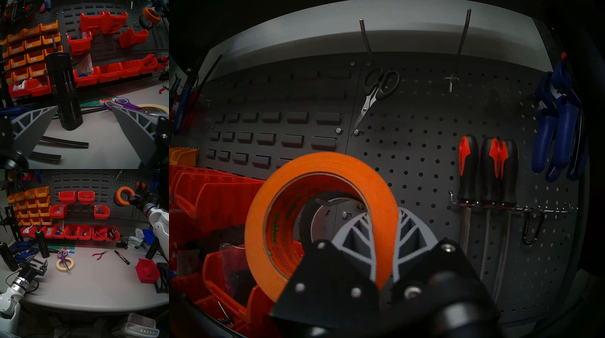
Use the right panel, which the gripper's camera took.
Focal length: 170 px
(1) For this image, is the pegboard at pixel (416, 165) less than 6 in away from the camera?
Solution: No
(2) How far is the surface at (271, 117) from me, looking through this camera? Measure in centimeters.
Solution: 34.0 cm
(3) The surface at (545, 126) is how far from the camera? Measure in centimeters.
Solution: 20.5 cm
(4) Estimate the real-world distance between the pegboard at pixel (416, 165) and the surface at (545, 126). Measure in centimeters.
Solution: 20.8 cm
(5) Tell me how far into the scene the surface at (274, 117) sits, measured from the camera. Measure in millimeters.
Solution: 338 mm
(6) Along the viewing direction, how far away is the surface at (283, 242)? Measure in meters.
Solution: 0.120 m
